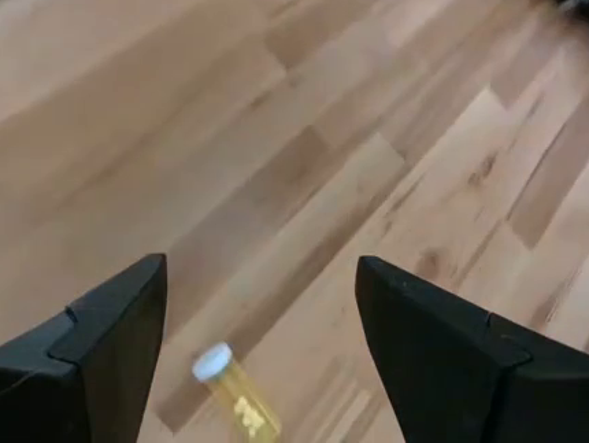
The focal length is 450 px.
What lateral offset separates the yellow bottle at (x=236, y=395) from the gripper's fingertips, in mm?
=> left 7 millimeters
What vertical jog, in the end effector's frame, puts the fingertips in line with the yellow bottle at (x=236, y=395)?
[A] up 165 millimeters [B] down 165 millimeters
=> B
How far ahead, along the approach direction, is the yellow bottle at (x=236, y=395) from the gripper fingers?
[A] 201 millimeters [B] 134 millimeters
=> B
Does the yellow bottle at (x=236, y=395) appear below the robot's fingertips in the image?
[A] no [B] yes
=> B
